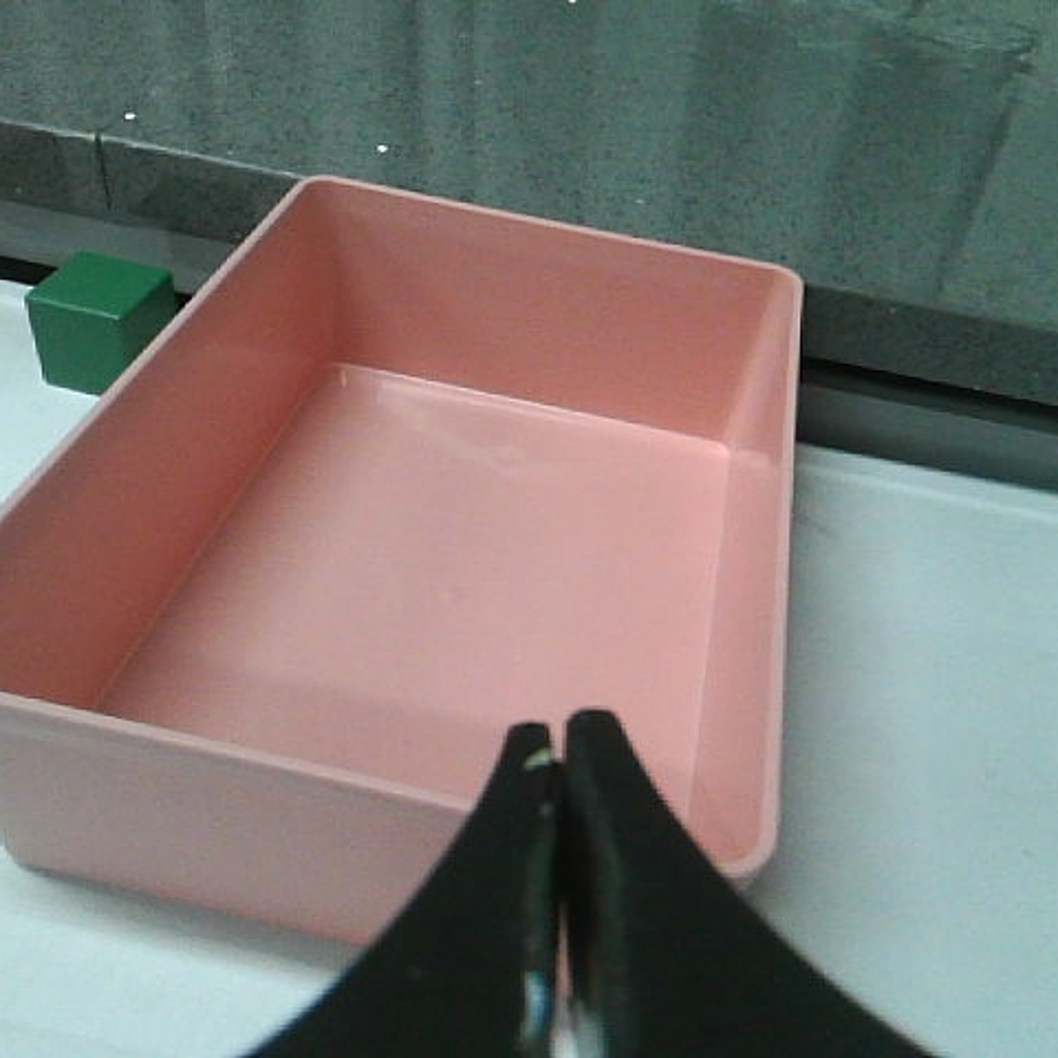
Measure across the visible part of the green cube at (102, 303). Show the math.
Real size ≈ 6.8 cm
Edges: (42, 365), (141, 265)
Apparent size = √((141 - 42)² + (365 - 265)²) = 141 px
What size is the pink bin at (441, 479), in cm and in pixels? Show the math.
Real size ≈ 24.0 cm
Edges: (18, 494), (783, 648)
Apparent size = √((783 - 18)² + (648 - 494)²) = 780 px
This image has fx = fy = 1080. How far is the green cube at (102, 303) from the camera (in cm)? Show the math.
Distance from the camera = focal length × real size / apparent size = 1080 × 6.8 / 141 = 52.1 cm
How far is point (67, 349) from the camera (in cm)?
52.2
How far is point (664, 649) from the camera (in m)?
0.45
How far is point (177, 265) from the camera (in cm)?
57.2
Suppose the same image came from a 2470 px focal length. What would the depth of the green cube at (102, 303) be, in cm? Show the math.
Distance from the camera = focal length × real size / apparent size = 2470 × 6.8 / 141 = 119.1 cm
